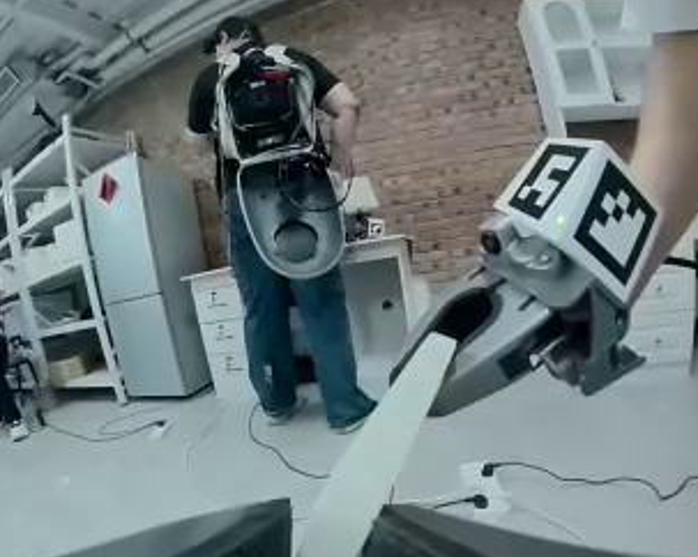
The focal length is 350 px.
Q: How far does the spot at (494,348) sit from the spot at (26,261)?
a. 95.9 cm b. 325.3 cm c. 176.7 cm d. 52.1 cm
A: b
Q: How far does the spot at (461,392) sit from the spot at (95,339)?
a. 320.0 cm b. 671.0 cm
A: a
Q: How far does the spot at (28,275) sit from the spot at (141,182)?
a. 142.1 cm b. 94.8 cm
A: a
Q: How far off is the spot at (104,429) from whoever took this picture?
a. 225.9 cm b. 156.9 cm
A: b
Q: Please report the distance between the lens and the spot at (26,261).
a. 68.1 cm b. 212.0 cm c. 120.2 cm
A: b
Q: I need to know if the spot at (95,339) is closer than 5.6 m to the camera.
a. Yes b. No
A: a
